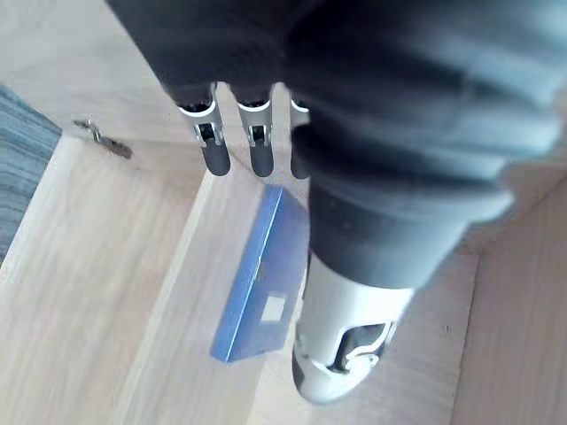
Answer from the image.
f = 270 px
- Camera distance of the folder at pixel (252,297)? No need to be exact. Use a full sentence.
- The folder at pixel (252,297) appears at a camera distance of 44cm.
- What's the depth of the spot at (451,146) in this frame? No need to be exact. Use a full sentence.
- The estimated depth of the spot at (451,146) from the camera is 4cm.
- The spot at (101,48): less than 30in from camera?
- Yes
